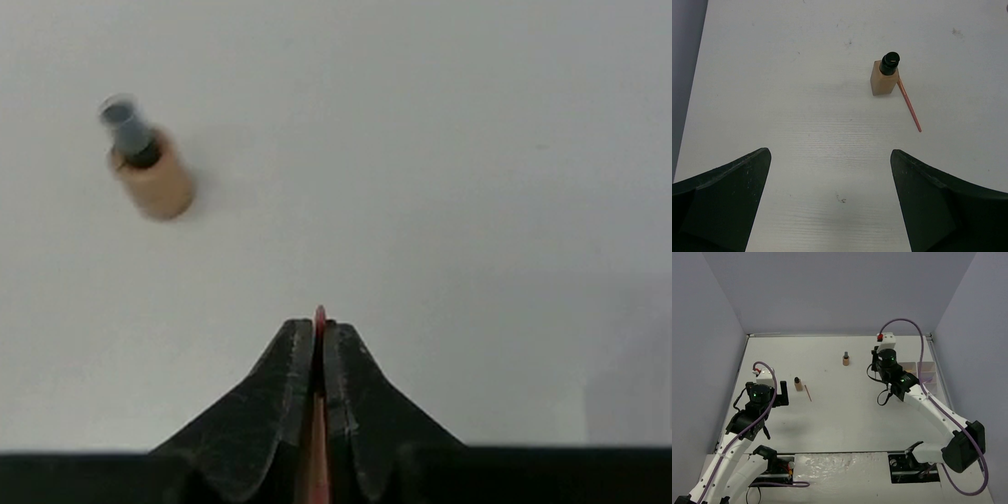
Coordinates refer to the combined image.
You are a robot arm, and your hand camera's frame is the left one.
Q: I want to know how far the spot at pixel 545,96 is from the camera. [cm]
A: 45.5 cm.
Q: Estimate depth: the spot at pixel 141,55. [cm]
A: 47.4 cm.
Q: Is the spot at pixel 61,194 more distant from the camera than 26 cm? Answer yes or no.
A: Yes.
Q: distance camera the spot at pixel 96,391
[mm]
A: 393 mm.
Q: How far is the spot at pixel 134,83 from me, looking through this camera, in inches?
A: 18.3 in.
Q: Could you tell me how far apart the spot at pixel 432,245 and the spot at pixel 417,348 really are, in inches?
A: 2.4 in.
